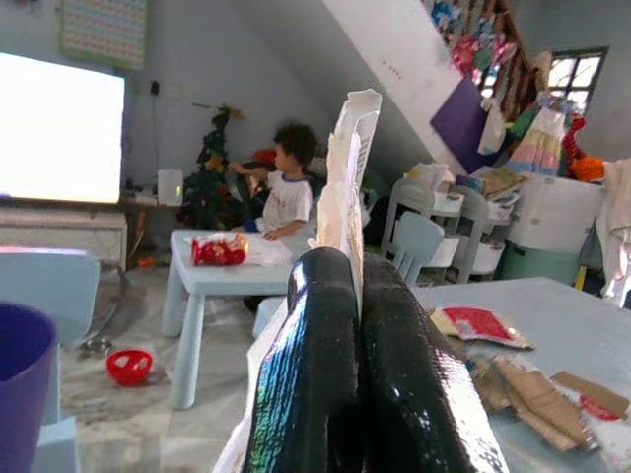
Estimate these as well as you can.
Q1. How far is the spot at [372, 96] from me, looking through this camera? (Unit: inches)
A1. 4.7 inches

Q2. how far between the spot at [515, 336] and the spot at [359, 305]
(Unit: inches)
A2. 21.8 inches

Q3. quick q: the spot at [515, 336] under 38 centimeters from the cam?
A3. nope

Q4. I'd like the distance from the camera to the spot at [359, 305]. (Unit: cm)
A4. 7.5 centimeters

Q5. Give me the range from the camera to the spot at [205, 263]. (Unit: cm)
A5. 128.3 centimeters

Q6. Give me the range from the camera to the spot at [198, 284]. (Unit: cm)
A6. 117.3 centimeters

